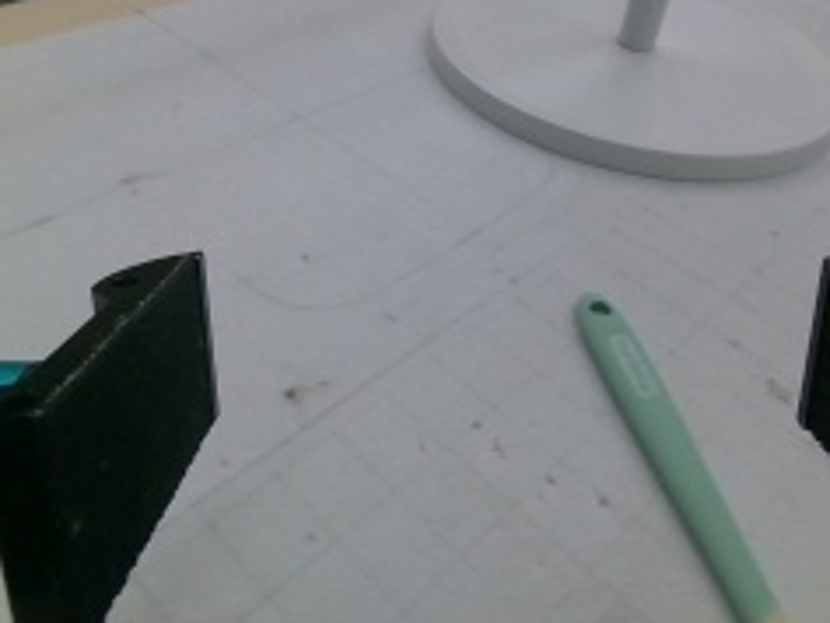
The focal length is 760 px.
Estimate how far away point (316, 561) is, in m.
0.178
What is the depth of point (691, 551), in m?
0.189
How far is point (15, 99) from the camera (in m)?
0.314
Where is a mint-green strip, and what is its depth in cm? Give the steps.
Position in the image: (639, 390)
Edge pixels: (586, 295), (763, 617)
Size in pixels = √((763 - 586)² + (617 - 295)²) = 367 px
Actual size ≈ 10.5 cm
Distance = focal length × actual size / size in pixels = 760 × 10.5 / 367 = 21.7 cm
